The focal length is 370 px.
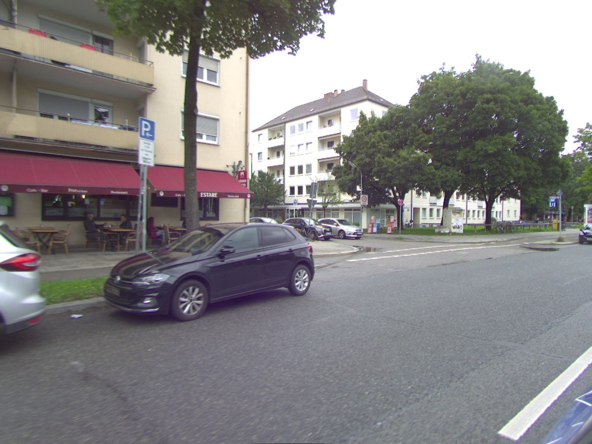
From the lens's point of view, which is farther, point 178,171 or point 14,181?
point 178,171

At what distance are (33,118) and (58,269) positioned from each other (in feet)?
21.6

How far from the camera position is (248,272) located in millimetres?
6373

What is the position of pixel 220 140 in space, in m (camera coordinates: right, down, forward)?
(-3.67, -3.81, 17.82)

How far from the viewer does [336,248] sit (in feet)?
57.5

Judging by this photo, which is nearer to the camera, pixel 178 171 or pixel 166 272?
pixel 166 272

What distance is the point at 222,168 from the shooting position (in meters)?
17.8

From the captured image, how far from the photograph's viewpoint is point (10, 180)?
35.3ft

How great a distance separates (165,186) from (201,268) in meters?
9.14

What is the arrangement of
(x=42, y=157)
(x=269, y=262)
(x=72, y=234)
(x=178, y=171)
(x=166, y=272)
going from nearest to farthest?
(x=166, y=272), (x=269, y=262), (x=42, y=157), (x=72, y=234), (x=178, y=171)

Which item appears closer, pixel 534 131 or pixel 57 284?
pixel 57 284

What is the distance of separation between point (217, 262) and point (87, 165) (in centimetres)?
1019

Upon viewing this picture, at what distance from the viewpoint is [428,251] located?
678 inches

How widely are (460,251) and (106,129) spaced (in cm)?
1636

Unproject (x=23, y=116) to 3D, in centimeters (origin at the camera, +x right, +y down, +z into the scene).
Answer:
(-924, -344, 1232)

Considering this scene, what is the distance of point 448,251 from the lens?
57.9ft

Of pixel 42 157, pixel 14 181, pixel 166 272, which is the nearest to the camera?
pixel 166 272

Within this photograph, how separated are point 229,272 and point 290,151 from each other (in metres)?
50.3

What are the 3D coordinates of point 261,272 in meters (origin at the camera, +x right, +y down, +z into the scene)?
(-0.61, 0.87, 6.57)

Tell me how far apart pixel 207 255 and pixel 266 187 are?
46.2 metres

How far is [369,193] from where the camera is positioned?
114ft

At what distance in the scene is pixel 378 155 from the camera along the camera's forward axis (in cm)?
2926

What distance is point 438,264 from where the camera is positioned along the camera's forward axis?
495 inches
